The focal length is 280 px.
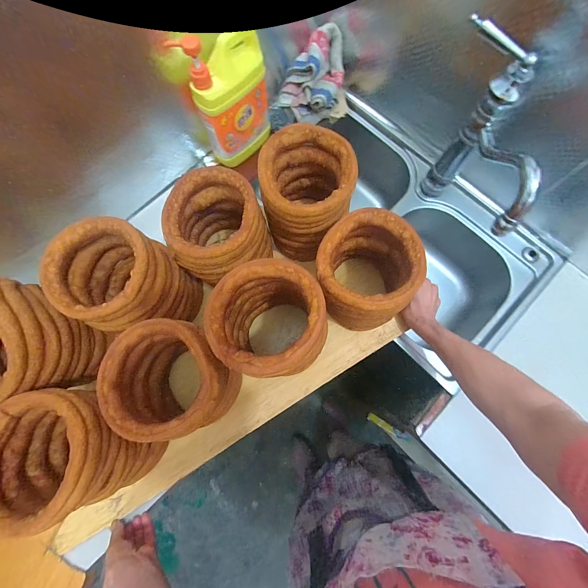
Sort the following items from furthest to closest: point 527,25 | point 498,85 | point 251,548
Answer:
point 251,548
point 527,25
point 498,85

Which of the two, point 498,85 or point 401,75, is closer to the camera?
point 498,85

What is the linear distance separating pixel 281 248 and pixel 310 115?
36.6 cm

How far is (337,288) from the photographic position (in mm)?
383

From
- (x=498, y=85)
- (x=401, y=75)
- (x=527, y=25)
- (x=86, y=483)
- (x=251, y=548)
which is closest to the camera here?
(x=86, y=483)

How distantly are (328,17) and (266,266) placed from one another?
691mm

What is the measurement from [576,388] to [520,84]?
37.05 inches

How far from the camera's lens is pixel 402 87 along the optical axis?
0.663 meters

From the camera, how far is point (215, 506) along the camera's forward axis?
1.197m

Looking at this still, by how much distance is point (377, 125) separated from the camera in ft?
2.390

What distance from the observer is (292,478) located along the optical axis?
1.235m

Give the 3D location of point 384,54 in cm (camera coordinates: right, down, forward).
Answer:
(21.3, -56.3, 65.2)

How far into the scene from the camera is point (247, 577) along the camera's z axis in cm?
108.5

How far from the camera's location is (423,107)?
65.4 centimetres

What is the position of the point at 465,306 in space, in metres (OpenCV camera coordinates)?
(0.473, 0.034, 0.764)

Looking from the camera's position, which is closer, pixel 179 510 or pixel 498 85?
pixel 498 85

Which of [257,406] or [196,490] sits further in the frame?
[196,490]

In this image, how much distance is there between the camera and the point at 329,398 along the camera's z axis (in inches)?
49.23

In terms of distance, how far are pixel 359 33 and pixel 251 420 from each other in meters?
0.893

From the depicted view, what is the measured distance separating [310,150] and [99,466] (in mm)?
581

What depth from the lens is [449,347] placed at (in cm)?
43.6

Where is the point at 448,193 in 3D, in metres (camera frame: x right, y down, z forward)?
(0.392, -0.254, 0.705)

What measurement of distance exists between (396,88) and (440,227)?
0.364 meters
